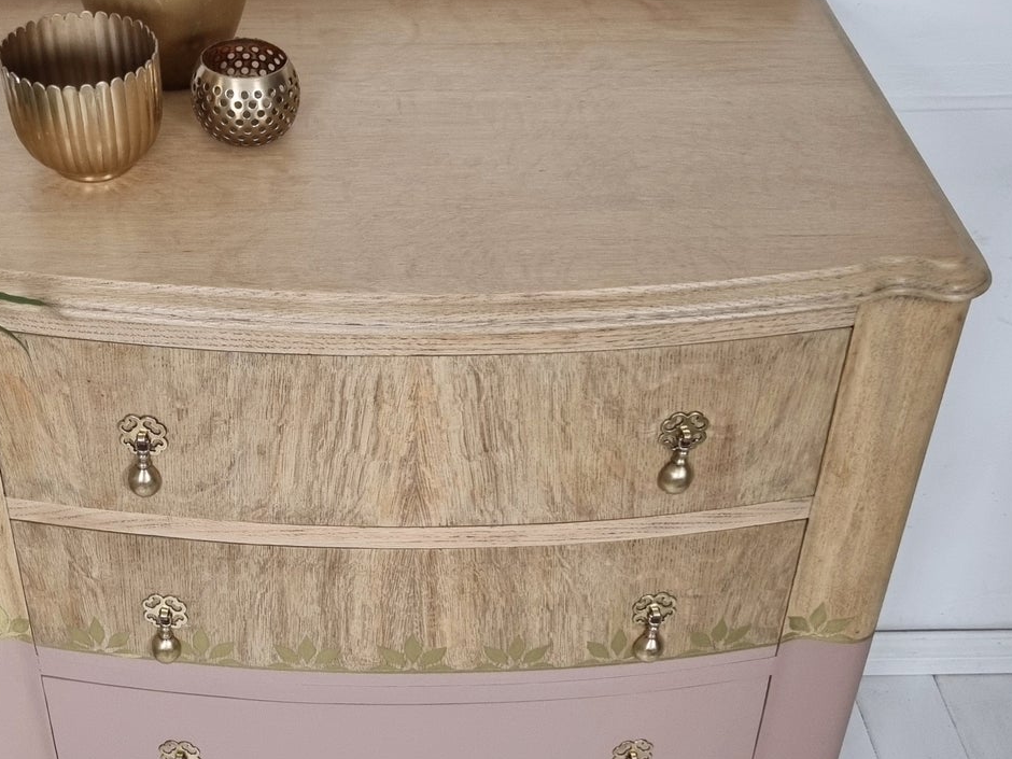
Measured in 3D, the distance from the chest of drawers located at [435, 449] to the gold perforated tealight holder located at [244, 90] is 0.3 meters.
